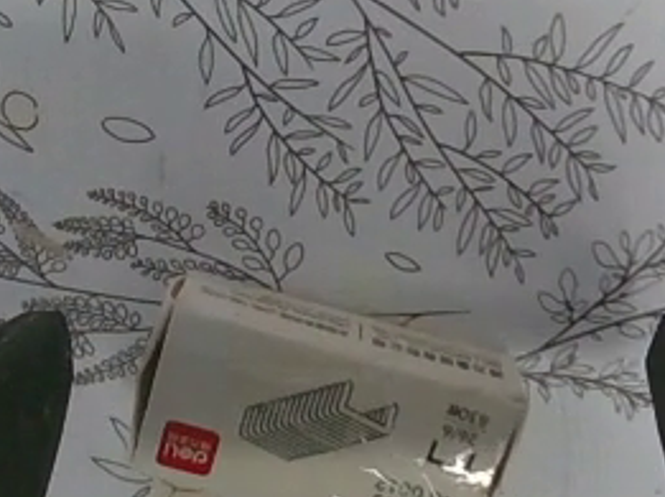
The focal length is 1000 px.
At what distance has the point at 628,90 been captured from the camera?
146 millimetres

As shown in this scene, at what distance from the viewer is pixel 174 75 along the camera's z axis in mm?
149

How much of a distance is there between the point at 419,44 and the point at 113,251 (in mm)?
58

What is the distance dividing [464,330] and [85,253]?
0.06 m

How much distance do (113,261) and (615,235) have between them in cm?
8.0

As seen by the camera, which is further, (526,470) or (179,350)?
(526,470)

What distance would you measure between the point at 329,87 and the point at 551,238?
4.2 centimetres

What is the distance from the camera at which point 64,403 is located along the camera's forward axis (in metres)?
0.15

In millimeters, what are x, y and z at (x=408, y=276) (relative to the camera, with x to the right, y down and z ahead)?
(12, 4, 160)

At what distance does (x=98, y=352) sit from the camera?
0.553 ft

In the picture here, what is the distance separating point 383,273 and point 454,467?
0.105ft

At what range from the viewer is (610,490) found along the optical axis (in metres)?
0.17

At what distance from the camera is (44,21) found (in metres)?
0.15

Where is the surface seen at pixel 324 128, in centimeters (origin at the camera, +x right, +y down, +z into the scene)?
(-0.1, -1.8, 15.1)

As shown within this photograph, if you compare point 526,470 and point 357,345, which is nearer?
point 357,345

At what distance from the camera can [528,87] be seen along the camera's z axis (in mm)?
147

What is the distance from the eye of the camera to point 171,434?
0.501 feet

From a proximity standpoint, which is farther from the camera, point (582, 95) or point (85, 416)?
point (85, 416)

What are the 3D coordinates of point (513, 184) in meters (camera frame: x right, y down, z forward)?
(0.028, -0.010, 0.153)

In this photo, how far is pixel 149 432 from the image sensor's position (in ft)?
0.50
